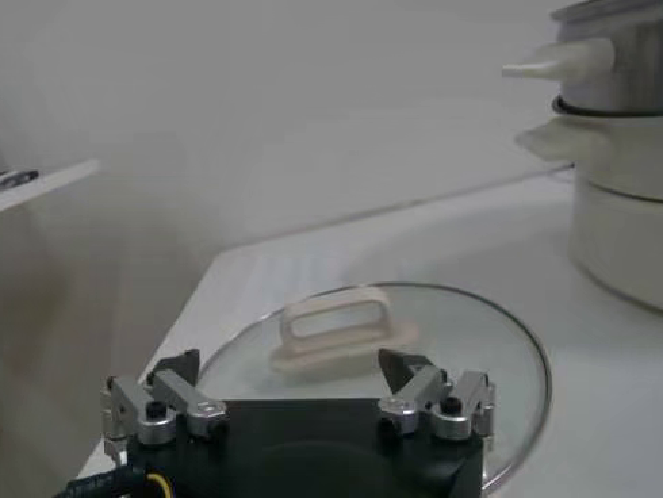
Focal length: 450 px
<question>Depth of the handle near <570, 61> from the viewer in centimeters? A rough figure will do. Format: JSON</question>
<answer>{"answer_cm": 29}</answer>
